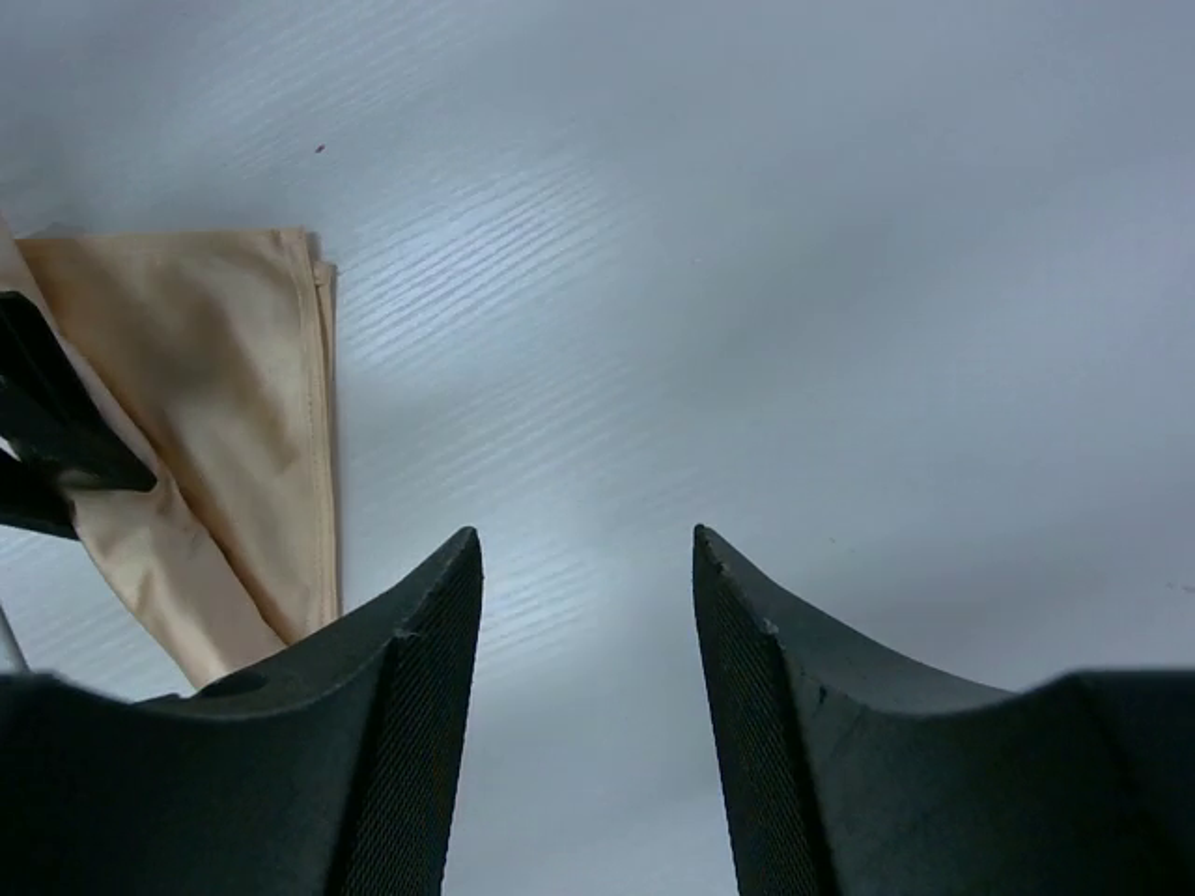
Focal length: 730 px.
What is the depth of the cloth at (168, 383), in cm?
28.1
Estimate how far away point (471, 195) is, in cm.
26.6
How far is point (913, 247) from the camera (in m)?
0.247
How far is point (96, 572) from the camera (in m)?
0.294
